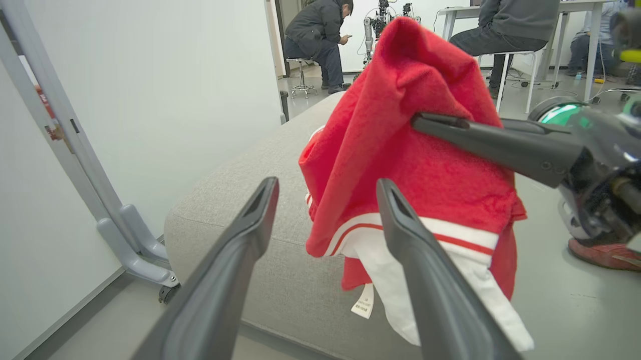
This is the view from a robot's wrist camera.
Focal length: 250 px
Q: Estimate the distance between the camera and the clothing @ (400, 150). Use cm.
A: About 14.7 centimeters
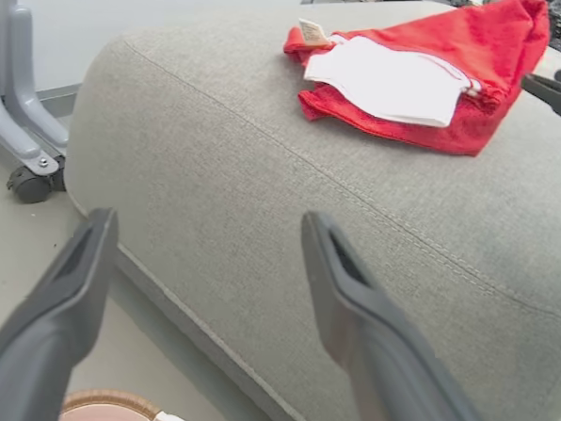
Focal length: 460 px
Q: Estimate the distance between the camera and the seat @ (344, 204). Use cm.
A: About 38.4 centimeters
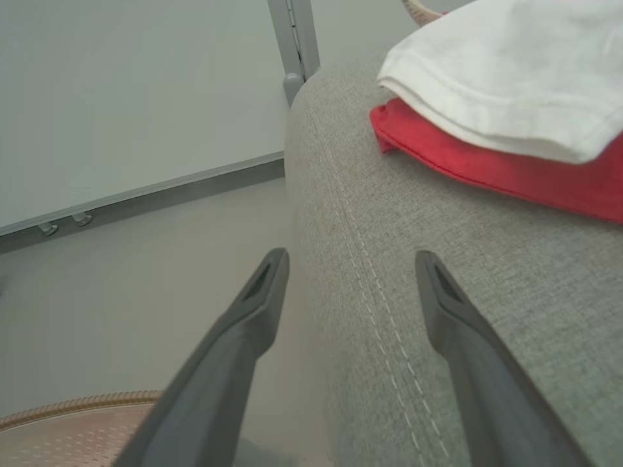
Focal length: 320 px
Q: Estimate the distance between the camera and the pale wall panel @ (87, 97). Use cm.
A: About 62.1 centimeters
